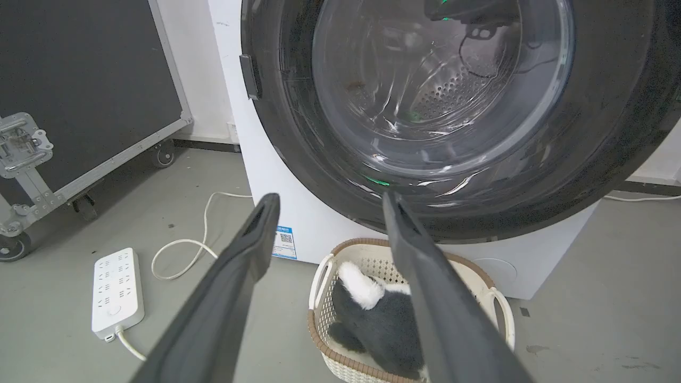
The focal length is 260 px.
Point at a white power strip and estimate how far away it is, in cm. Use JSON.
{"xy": [117, 291], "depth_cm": 58.0}
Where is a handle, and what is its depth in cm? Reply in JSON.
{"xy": [325, 266], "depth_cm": 45.5}
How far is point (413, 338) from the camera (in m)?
0.401
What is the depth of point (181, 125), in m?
1.090
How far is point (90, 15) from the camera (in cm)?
69.6
